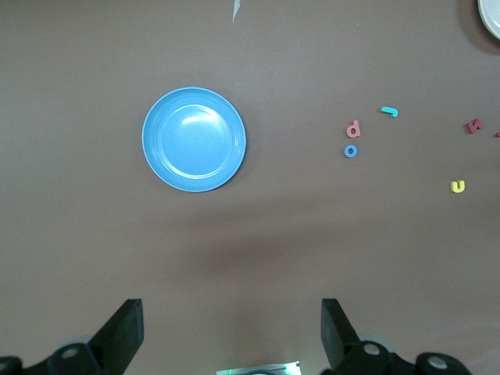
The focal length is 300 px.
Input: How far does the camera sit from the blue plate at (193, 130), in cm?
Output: approximately 59.1 cm
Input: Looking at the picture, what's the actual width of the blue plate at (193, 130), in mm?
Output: approximately 198 mm
